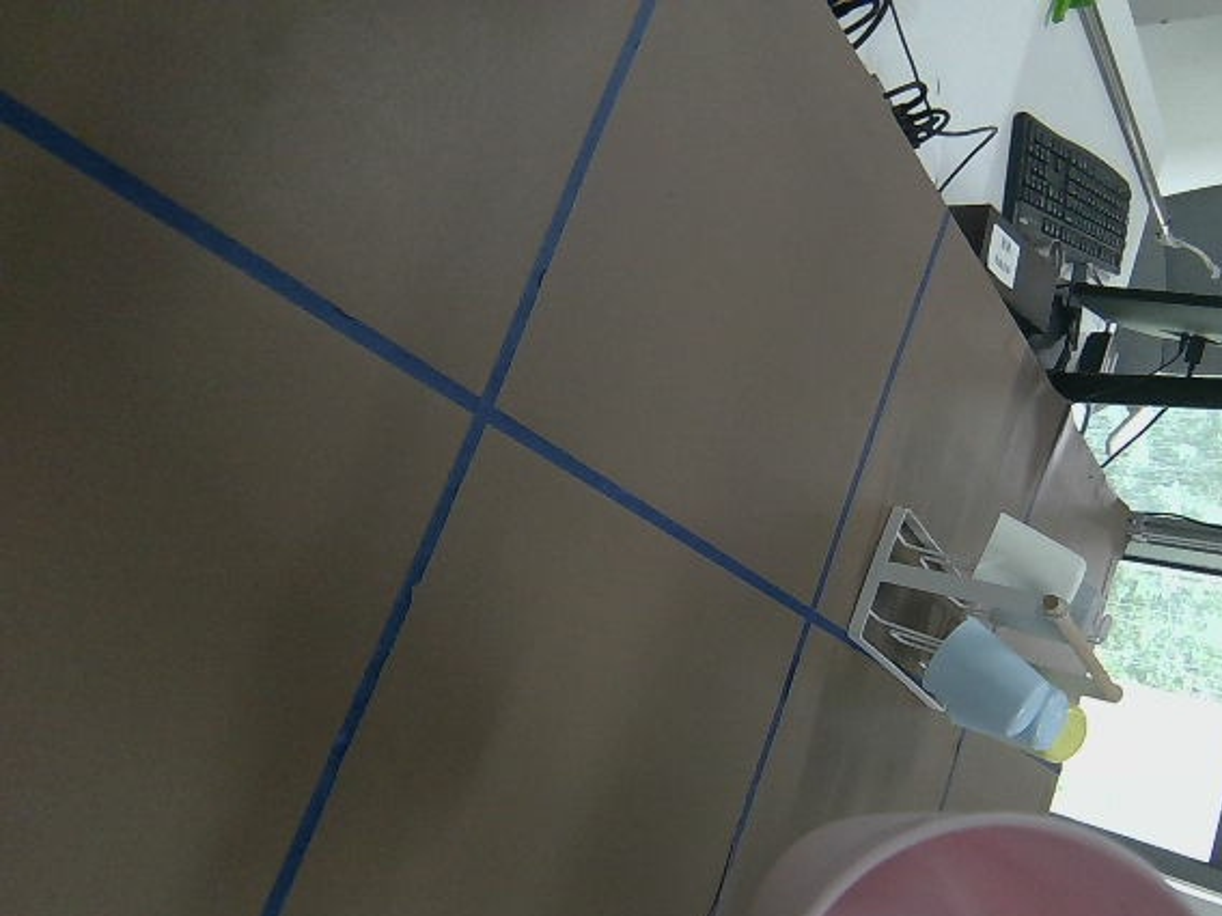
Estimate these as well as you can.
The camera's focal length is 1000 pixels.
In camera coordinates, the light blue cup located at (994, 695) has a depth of 82.5 centimeters.
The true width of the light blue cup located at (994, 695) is 7.7 centimeters.
